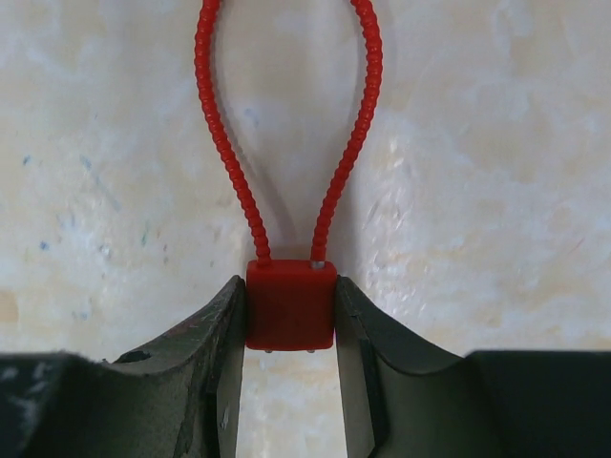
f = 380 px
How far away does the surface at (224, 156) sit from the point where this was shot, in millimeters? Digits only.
137
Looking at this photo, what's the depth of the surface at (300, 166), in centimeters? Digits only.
14.3
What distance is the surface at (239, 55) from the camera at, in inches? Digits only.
5.2
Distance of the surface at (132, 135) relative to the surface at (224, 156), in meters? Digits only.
0.037
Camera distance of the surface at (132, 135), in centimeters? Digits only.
14.1
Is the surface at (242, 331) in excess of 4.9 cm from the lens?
yes
